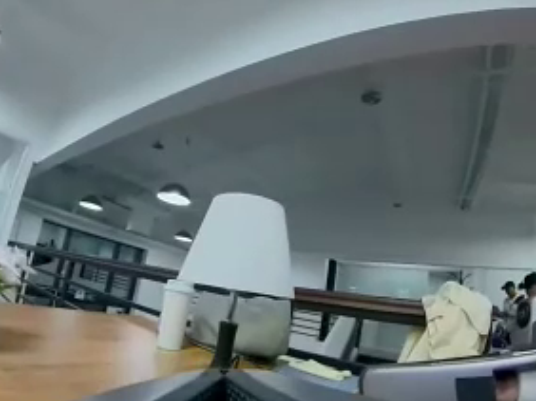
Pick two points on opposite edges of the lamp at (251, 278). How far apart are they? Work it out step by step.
Physical span ~ 15.5 cm
Edges: (195, 284), (290, 275)
Span in pixels = sqrt((290 - 195)**2 + (284 - 275)**2) = 95 px
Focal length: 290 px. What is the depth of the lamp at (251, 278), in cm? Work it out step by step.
Depth = focal length * physical span / span in pixels = 290 * 15.5 / 95 = 47.3 cm
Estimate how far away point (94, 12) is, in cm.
271.3
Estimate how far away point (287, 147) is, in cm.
413.4
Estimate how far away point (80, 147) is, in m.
2.919
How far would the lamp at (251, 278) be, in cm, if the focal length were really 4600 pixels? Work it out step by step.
Depth = focal length * physical span / span in pixels = 4600 * 15.5 / 95 = 750.5 cm
